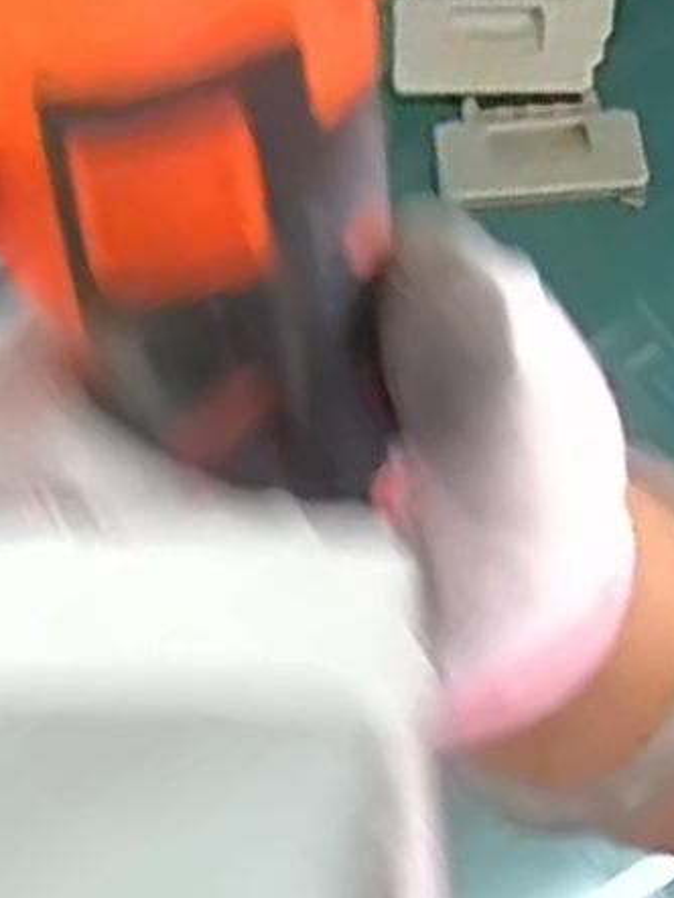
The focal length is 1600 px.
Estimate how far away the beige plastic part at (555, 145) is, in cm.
68.0
